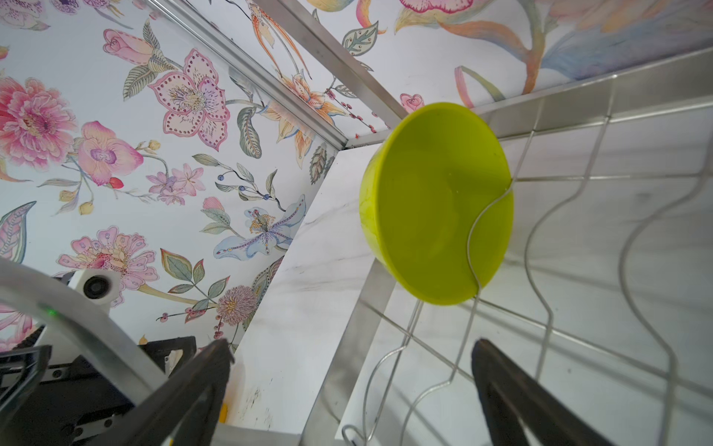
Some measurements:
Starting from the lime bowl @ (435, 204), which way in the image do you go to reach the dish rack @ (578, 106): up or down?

Up.

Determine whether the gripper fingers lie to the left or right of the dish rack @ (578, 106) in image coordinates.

Left.

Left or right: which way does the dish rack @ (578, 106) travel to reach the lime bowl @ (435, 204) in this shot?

Left.

